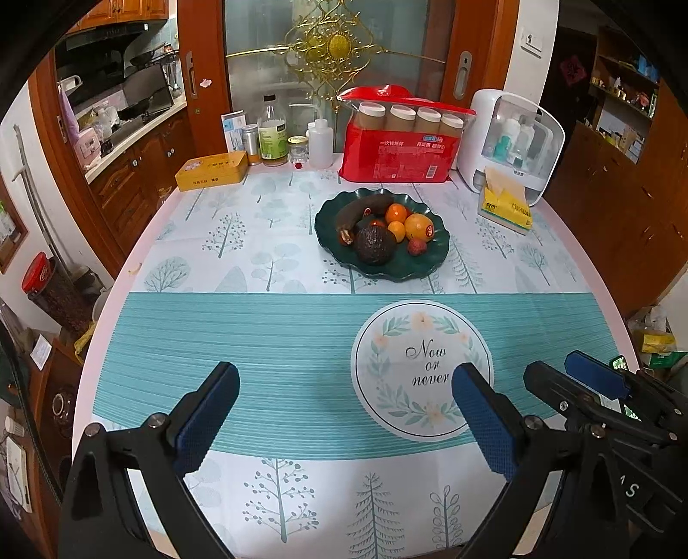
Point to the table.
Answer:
(142, 241)

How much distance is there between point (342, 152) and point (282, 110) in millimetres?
239

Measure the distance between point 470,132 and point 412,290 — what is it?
48.6 centimetres

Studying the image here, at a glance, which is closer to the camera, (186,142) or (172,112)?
(172,112)

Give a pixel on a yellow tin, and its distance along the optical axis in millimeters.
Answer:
(212, 171), 541 millimeters

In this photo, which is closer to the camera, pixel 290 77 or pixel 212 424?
pixel 212 424

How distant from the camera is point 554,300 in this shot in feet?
1.33

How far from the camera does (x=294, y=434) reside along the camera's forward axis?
26.7 centimetres

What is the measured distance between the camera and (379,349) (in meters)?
0.34

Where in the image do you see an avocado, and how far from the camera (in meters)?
(375, 245), 0.383 meters

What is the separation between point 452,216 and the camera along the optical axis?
533 mm

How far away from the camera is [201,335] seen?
1.095 feet

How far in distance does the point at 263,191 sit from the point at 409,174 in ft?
1.14

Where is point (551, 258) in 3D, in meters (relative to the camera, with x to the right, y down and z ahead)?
(0.494, -0.079, 0.480)

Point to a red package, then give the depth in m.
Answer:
(398, 148), 0.510 m

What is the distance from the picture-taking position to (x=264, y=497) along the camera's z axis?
0.710 feet

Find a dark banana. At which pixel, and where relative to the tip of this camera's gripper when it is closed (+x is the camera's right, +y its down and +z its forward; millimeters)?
(359, 213), offset (29, -165, 298)

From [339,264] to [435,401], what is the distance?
0.25 m

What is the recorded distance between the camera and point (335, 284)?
1.314 ft

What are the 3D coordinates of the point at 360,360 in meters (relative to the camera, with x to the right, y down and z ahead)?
(0.022, 0.088, 0.327)

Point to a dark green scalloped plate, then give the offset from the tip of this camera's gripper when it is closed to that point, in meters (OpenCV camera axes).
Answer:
[437, 254], offset (0.162, -0.098, 0.298)

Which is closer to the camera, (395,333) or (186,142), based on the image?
(395,333)

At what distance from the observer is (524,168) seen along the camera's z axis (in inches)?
20.13
